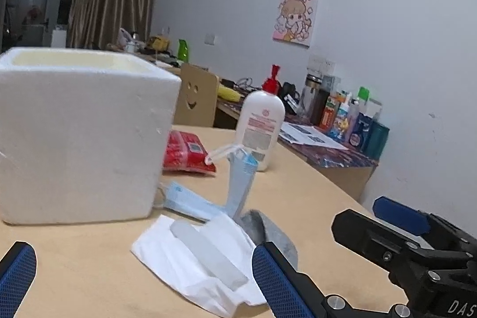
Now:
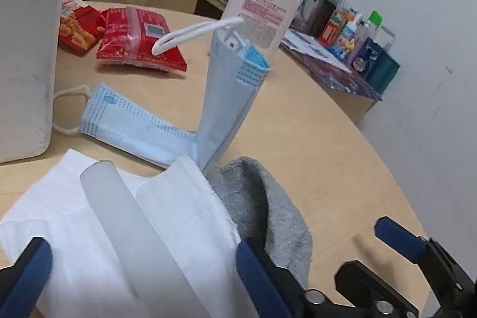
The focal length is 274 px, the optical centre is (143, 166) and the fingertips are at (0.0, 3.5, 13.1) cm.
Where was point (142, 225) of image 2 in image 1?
[205, 243]
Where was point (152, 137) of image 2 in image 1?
[204, 208]
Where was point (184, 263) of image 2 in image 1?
[227, 256]
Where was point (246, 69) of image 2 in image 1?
[248, 167]
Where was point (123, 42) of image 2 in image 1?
[177, 156]
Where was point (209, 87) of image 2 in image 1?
[231, 180]
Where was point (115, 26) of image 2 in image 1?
[171, 145]
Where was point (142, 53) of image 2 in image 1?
[190, 162]
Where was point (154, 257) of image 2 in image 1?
[213, 254]
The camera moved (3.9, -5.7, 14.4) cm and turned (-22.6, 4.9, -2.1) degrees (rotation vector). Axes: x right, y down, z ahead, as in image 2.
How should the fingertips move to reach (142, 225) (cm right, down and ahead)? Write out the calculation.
Same point in image 1: (205, 243)
Lens distortion: too large to triangulate
Depth by eye ≈ 13.2 cm
Right of the camera = (x - centre x) · depth / focal length = (142 - 143) · 13.2 / 274 = 0.0 cm
Down from the camera = (y - centre y) · depth / focal length = (225 - 166) · 13.2 / 274 = 2.8 cm
From the fingertips = (right, down, depth) - fingertips = (0.0, 2.8, 13.2) - (0.0, 3.5, 13.1) = (0.0, -0.7, 0.1) cm
Between the fingers? yes
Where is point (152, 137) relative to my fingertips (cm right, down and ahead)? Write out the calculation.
Same point in image 1: (204, 208)
Lens distortion: too large to triangulate
Depth by eye ≈ 18.0 cm
Right of the camera = (x - centre x) · depth / focal length = (152 - 143) · 18.0 / 274 = 0.6 cm
Down from the camera = (y - centre y) · depth / focal length = (137 - 166) · 18.0 / 274 = -1.9 cm
From the fingertips = (right, down, depth) - fingertips = (0.6, -1.9, 18.0) - (0.0, 3.5, 13.1) = (0.6, -5.4, 4.9) cm
Between the fingers? no
